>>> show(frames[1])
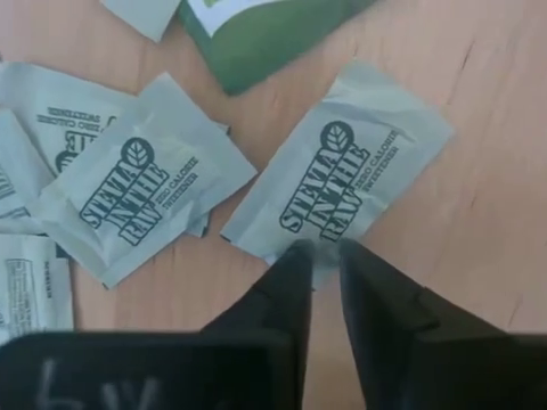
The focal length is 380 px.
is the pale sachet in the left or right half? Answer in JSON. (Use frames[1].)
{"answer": "left"}
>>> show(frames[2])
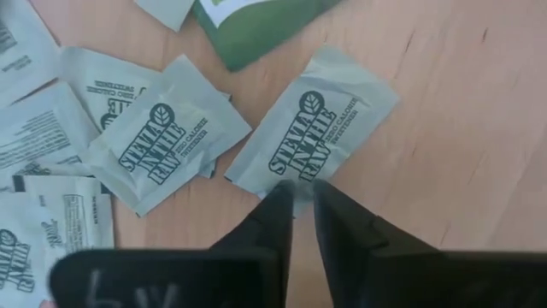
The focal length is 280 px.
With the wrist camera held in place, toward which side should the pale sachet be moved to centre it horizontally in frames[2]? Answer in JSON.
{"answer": "right"}
